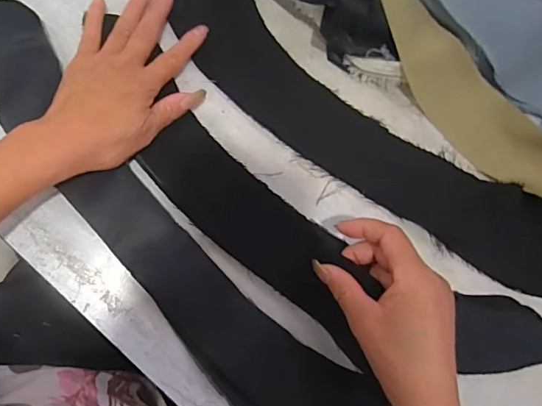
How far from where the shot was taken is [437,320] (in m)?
0.299

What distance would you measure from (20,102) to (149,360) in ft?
0.743

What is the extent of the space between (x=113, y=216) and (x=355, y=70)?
9.60 inches

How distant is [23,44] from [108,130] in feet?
0.363

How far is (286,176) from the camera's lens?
1.255ft

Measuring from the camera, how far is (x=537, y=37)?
0.397 m

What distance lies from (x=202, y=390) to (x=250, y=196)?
0.158 m

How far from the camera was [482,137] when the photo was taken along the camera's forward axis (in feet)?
1.399

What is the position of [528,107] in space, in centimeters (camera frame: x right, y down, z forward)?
(21.8, -8.5, 42.7)

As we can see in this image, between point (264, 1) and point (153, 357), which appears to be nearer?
point (153, 357)

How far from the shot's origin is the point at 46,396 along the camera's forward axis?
341mm

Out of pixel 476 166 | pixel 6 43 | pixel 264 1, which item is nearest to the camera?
pixel 6 43

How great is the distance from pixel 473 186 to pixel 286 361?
226mm

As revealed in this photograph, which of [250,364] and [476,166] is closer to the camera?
[250,364]

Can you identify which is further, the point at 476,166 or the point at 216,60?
the point at 476,166

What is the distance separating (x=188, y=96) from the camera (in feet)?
1.122

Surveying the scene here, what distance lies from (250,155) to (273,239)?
0.239 ft

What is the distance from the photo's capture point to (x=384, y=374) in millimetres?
301

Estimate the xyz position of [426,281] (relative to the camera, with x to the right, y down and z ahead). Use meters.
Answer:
(0.093, 0.048, 0.301)

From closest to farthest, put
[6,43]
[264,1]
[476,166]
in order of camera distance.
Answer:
[6,43] < [264,1] < [476,166]

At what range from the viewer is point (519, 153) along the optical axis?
423mm

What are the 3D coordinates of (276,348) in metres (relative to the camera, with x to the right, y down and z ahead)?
(0.000, 0.115, 0.364)

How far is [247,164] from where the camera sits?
0.372m
